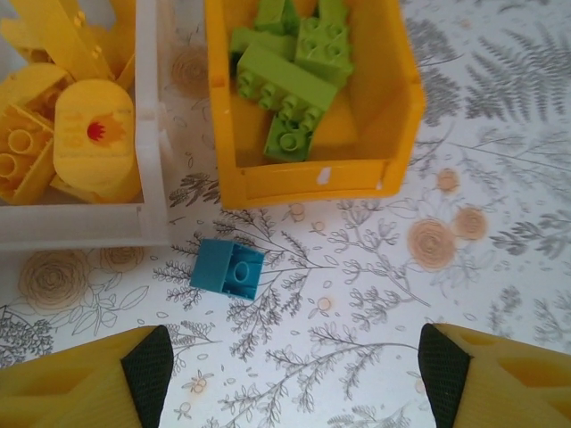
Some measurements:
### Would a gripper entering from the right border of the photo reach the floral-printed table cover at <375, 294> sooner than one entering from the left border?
yes

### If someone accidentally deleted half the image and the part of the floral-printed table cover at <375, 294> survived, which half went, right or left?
left

